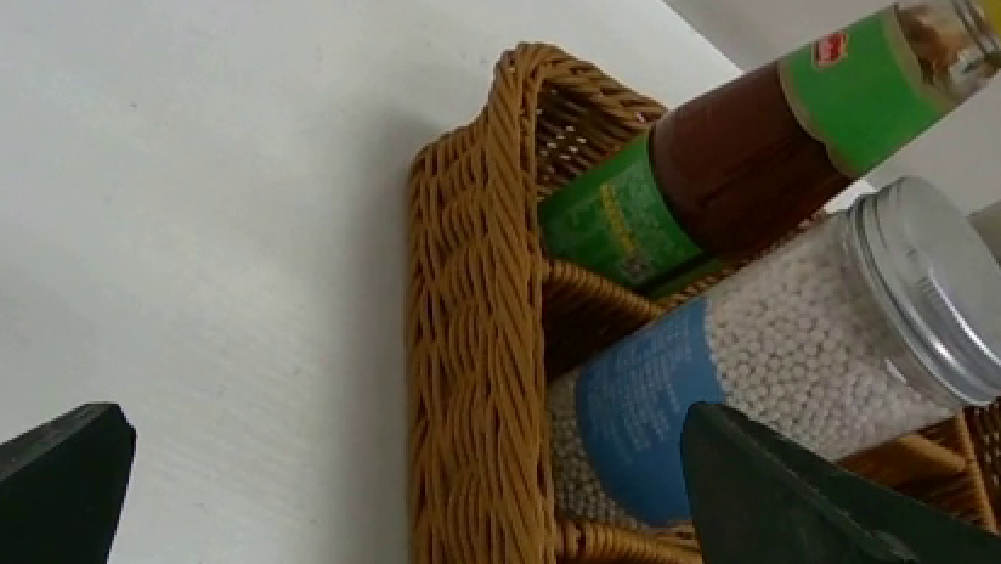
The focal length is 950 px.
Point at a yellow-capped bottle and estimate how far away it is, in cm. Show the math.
Pixel: (766, 137)
Opposite edges: (767, 64), (841, 187)
Size in the image = sqrt((841 - 767)^2 + (187 - 64)^2) = 144 px
Real size: about 4.1 cm
Depth = focal length * real size / size in the image = 950 * 4.1 / 144 = 27.0 cm
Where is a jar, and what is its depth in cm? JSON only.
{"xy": [812, 331], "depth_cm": 23.1}
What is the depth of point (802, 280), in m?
0.237
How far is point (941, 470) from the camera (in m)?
0.414
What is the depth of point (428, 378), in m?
0.306
